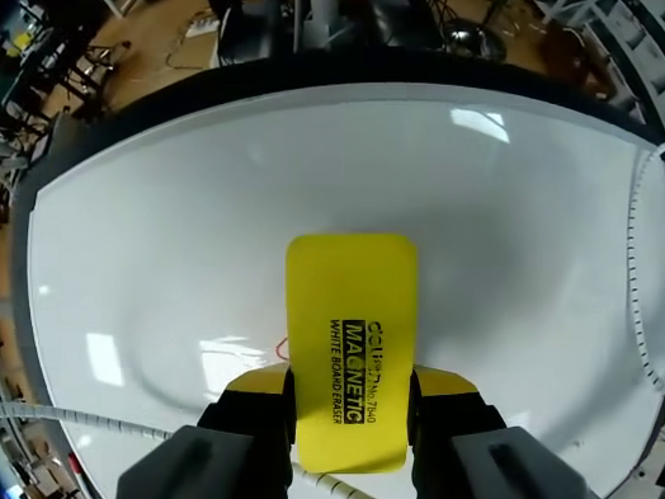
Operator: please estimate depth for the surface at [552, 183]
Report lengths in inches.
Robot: I'd say 5.5 inches.
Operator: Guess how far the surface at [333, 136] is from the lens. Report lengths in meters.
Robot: I'd estimate 0.149 meters.
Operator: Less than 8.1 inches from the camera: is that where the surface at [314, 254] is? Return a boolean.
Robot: True
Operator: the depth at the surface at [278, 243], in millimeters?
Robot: That's 146 millimeters.
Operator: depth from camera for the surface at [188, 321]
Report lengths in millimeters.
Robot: 145 millimeters.
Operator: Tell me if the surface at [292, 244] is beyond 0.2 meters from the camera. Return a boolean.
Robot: False
